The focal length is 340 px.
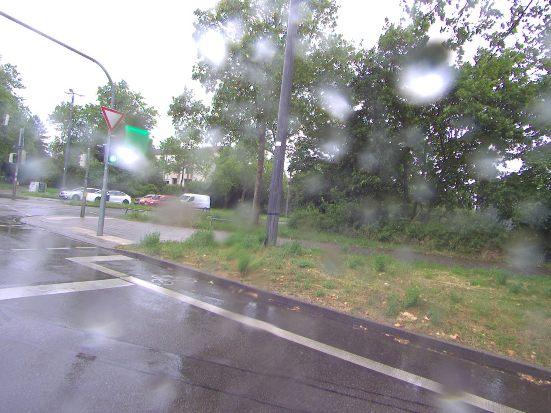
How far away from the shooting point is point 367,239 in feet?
52.3

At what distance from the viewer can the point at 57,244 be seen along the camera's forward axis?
29.2 feet

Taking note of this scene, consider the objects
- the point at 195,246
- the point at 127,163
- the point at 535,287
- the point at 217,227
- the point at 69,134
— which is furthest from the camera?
the point at 127,163

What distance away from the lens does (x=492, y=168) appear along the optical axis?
1695cm

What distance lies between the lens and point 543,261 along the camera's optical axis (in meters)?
12.4

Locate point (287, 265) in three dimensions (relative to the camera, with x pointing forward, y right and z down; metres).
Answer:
(7.84, 0.28, 1.33)

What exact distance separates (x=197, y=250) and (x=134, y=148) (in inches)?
1569

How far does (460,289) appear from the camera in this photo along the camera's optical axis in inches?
263

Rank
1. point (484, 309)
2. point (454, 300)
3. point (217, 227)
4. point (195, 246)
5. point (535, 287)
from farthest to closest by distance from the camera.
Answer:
point (217, 227), point (195, 246), point (535, 287), point (454, 300), point (484, 309)

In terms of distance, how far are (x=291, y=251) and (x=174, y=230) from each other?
7.43 meters

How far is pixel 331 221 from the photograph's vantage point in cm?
1798

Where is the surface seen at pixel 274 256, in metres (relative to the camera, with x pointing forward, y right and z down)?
(8.46, -0.01, 1.20)

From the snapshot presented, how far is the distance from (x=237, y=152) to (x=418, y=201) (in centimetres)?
5029

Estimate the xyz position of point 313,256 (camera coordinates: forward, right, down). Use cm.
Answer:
(886, 101, 128)

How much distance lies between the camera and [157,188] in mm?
76552

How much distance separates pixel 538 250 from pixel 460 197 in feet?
11.4

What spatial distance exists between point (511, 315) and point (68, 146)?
41.8 meters

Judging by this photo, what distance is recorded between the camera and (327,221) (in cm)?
1932

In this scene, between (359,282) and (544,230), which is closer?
(359,282)

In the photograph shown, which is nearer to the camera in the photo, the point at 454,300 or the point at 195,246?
the point at 454,300

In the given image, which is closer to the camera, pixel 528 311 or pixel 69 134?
pixel 528 311

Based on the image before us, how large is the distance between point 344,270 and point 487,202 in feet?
33.2

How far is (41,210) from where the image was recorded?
1807cm
